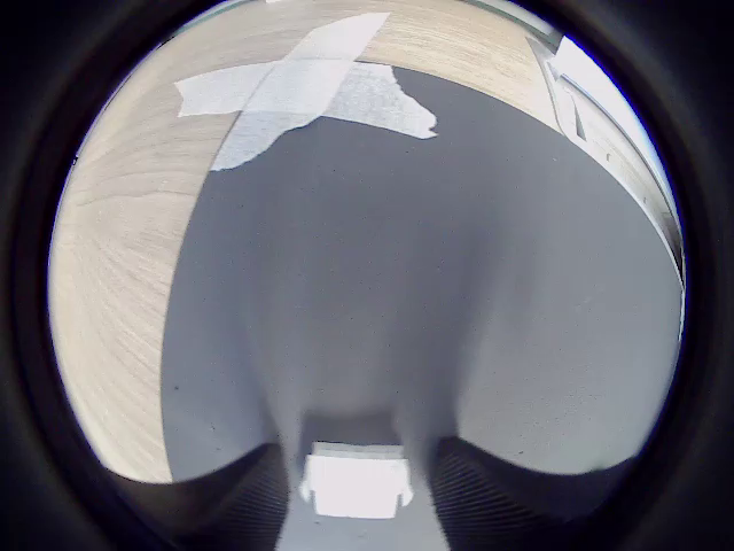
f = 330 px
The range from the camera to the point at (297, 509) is 75 mm.
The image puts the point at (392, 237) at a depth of 82 mm.
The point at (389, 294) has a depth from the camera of 81 mm.
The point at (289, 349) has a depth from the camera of 80 mm.
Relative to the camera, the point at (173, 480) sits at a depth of 75 mm.
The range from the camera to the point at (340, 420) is 78 mm.
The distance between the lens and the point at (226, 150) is 84 mm.
